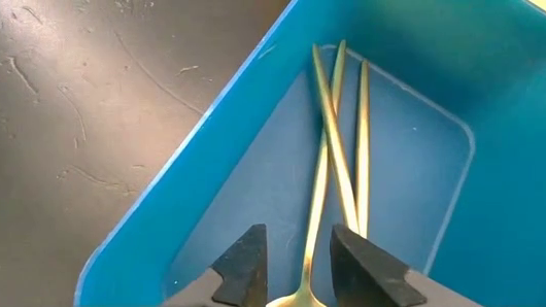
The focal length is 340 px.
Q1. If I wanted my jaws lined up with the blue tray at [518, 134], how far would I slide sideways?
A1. 11.7 cm to the right

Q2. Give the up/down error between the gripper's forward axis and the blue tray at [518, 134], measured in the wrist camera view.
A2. 2.0 cm up

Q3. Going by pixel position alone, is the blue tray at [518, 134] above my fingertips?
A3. yes

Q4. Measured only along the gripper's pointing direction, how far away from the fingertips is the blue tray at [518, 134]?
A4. 7.3 cm

